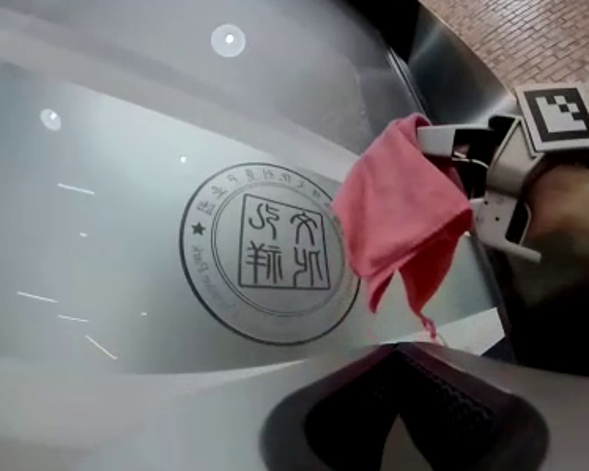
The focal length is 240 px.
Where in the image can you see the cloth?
(397, 218)

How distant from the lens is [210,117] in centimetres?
16.3

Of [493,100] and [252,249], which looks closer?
[252,249]

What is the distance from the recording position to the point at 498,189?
135mm

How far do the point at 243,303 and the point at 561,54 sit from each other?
1557 mm

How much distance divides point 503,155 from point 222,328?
0.703 feet

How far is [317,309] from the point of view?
0.148 meters

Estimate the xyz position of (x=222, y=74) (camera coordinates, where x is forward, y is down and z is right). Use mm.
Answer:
(185, -130, -67)

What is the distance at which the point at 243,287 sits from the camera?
13.3 centimetres

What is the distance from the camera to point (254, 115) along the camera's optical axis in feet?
0.606

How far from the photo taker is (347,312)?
0.514 ft

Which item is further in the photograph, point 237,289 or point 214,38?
point 214,38

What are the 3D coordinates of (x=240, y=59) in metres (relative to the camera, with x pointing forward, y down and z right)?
(0.205, -0.162, -0.062)

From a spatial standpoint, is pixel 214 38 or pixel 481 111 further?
pixel 481 111

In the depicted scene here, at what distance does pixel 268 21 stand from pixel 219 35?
0.362 feet

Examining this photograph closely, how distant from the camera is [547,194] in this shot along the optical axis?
11.3 cm

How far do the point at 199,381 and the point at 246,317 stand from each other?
38 millimetres

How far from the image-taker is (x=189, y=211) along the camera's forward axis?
13.3 centimetres

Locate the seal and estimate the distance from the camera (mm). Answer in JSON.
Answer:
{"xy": [265, 252], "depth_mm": 147}
